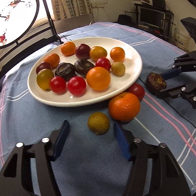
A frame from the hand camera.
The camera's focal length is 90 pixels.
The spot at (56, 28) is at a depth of 0.76 m.
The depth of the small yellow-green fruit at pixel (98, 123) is 0.11 m.
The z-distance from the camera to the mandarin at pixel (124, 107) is 0.11 m.
